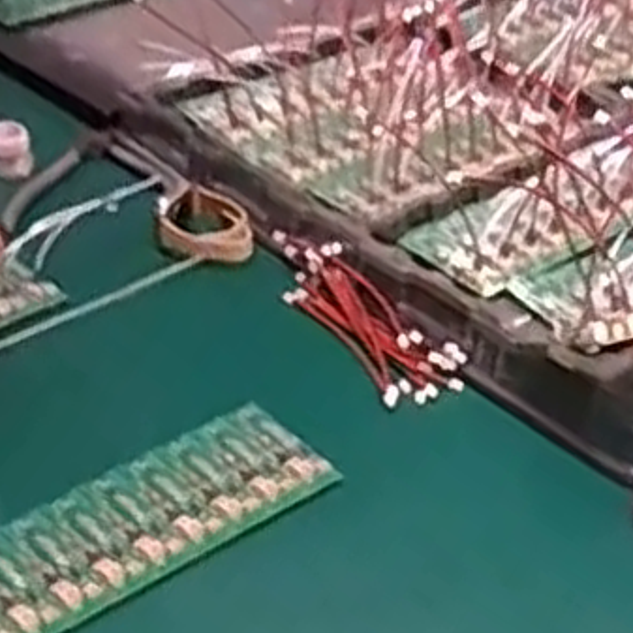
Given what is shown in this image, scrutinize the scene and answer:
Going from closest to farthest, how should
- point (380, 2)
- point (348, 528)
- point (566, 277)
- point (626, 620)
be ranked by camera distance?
point (626, 620), point (348, 528), point (566, 277), point (380, 2)

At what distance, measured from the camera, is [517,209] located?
808mm

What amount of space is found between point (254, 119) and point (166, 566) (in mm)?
432

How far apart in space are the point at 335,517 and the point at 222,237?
0.870 feet

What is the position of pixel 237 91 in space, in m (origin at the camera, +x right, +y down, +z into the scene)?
(-0.055, -0.163, 0.980)

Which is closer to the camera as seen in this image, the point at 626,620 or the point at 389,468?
the point at 626,620

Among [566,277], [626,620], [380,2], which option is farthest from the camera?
[380,2]

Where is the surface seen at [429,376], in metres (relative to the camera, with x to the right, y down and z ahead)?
(0.063, 0.034, 0.722)

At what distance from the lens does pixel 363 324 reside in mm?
764

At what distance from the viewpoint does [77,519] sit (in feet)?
2.143

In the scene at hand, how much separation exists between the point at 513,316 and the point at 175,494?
0.779 ft

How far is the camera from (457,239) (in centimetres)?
80.7

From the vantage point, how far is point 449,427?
68.8 centimetres

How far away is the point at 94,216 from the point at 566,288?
30.0 cm

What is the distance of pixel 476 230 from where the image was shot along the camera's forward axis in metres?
0.810

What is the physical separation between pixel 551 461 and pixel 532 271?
0.568 feet

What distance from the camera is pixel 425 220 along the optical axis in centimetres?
83.5

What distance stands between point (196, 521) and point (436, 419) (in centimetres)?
14.3

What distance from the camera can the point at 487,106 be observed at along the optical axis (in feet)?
2.953

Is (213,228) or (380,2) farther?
(380,2)

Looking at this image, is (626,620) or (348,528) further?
(348,528)

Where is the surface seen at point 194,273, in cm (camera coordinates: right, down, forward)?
(-7.5, -2.6, 83.1)

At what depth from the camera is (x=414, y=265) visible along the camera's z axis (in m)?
0.773
